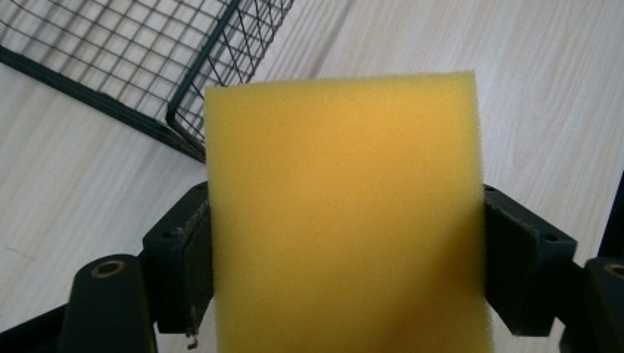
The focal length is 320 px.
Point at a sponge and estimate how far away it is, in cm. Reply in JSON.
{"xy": [345, 162], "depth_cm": 7.9}
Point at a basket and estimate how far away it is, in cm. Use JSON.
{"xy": [127, 55], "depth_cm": 20.1}
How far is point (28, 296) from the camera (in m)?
0.18
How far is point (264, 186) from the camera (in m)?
0.08
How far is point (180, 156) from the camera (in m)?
0.20
